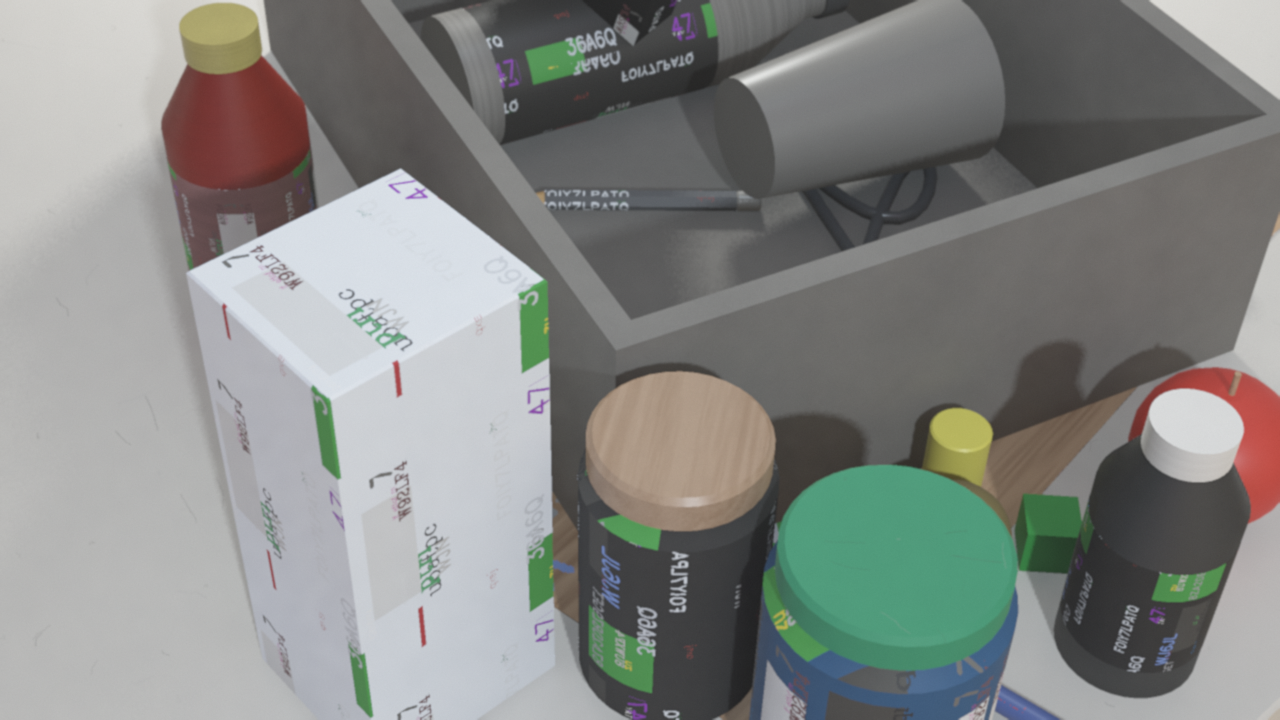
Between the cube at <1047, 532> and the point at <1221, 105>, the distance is 7.6 in.
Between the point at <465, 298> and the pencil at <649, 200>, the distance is 12.8 in.
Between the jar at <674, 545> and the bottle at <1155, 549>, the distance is 6.4 in.
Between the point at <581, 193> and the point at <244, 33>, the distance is 7.8 in.
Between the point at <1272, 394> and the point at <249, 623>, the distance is 15.4 in.
